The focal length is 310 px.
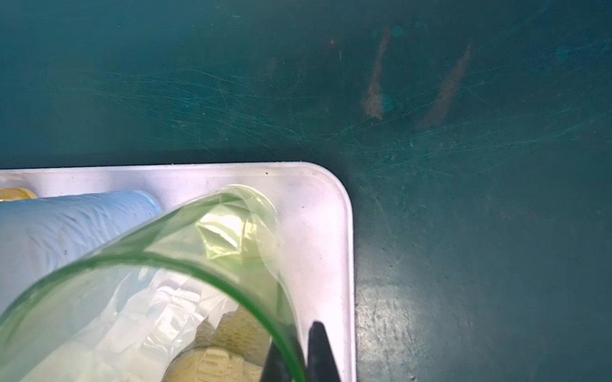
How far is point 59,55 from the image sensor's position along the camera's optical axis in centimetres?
25.3

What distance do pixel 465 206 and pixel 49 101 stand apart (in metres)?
0.35

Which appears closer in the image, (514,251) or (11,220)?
(11,220)

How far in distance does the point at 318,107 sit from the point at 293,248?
9.8 cm

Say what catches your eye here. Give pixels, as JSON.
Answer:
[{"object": "tall green glass", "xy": [226, 223]}]

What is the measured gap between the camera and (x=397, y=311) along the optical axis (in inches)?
8.97

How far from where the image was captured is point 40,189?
0.875ft

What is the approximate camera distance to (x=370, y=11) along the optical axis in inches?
8.23

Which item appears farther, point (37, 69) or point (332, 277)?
point (37, 69)

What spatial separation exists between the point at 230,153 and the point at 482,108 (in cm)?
17.7

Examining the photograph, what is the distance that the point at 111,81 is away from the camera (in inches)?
9.73

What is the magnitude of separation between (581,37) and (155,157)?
0.30 metres

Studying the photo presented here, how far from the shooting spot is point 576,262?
0.678ft

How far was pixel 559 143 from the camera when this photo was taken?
0.658ft

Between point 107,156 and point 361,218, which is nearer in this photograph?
point 361,218

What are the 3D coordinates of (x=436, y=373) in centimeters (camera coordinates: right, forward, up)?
(8.8, 22.8, -11.6)

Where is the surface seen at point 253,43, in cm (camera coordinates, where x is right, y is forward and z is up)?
(-4.0, 22.5, 10.4)

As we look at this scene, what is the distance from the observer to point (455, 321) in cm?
22.2
